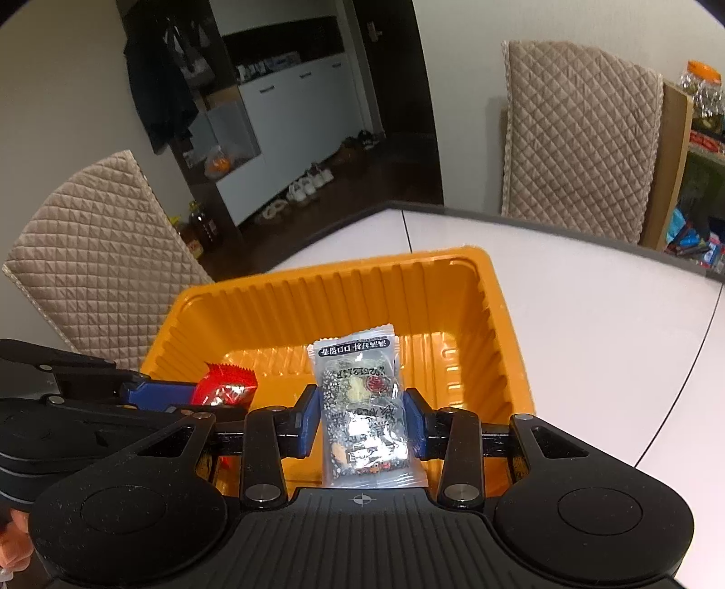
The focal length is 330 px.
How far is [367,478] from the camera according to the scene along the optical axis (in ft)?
0.389

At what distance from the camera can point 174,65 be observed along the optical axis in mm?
1371

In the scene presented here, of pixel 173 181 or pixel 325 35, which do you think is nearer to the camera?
pixel 173 181

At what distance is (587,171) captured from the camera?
2.274 feet

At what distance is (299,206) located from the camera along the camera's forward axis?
2.181m

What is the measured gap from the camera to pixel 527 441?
0.073 metres

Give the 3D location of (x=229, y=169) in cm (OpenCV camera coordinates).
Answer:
(-82.8, -90.7, 188.7)

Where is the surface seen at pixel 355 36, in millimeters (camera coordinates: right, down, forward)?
(-49, -2346, 2159)

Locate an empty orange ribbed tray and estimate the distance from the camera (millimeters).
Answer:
(453,290), 245 millimeters

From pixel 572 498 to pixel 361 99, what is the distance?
3133mm

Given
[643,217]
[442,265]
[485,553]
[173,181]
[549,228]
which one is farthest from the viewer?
[173,181]

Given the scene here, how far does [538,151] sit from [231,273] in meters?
1.641

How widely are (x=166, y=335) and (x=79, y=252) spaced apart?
0.630 m

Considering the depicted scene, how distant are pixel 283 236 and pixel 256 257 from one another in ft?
0.702

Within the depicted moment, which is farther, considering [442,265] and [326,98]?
[326,98]

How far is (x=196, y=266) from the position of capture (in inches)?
33.46

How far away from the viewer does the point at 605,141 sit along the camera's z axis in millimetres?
609

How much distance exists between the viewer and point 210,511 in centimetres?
4.8
